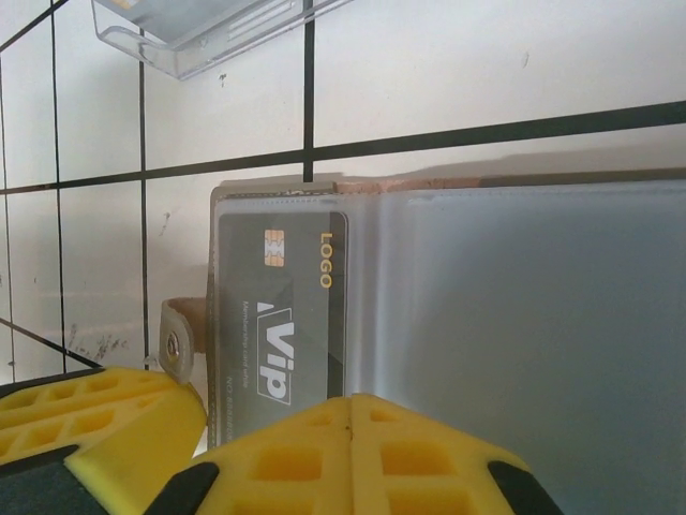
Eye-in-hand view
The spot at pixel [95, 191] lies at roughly 8.6 in from the camera.
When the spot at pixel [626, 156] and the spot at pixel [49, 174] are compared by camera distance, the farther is the spot at pixel [49, 174].
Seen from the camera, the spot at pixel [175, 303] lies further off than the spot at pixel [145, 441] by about 2.1 in.
